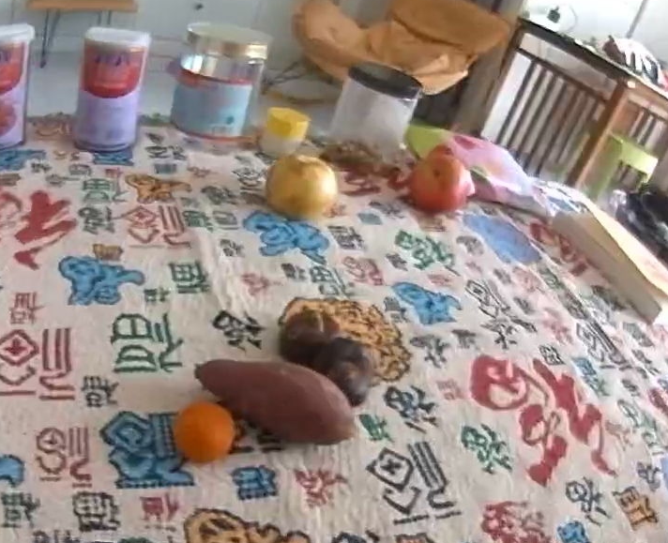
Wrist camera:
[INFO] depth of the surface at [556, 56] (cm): 230
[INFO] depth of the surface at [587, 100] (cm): 209
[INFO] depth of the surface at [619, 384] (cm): 47
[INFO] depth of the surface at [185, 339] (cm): 36
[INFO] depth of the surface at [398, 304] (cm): 46
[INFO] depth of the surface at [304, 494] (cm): 28
